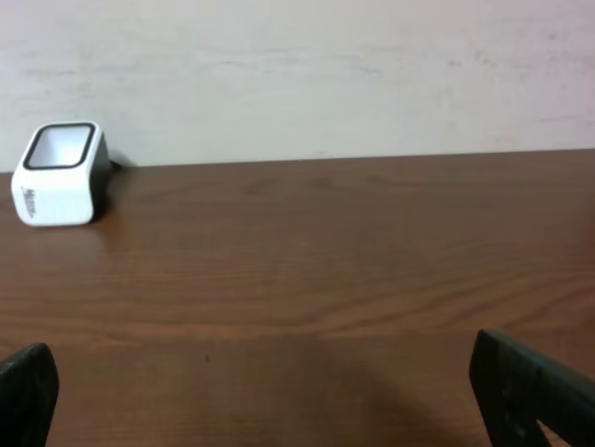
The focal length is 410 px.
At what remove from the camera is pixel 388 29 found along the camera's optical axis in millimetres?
516

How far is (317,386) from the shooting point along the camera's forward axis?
28.2cm

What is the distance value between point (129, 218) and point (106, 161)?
10.7 cm

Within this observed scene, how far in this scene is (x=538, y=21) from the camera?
1.729ft

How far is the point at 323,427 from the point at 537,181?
45.1 centimetres

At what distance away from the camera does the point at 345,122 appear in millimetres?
572

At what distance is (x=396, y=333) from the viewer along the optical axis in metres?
0.326

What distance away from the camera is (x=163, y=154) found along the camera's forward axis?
57.3 centimetres

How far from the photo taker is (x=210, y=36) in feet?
1.637

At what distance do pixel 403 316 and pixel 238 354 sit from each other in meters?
0.137

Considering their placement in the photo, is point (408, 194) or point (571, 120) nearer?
point (408, 194)

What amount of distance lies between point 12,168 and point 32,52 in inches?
6.93

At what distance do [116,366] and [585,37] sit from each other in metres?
0.640

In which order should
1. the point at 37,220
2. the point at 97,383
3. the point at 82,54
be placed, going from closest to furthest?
the point at 97,383 → the point at 37,220 → the point at 82,54

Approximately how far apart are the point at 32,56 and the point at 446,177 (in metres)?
0.558

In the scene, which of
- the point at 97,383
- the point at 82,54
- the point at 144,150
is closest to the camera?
the point at 97,383

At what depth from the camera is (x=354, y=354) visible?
1.008ft

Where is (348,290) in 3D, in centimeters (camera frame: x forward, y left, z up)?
(36.7, -4.4, -5.9)

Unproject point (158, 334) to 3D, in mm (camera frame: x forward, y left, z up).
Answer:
(315, 110, -87)

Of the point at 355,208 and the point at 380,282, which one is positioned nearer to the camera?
the point at 380,282

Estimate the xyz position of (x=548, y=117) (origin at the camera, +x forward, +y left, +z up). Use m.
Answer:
(0.594, -0.338, 0.143)

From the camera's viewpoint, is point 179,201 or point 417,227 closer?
point 417,227

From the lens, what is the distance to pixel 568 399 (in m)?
0.071
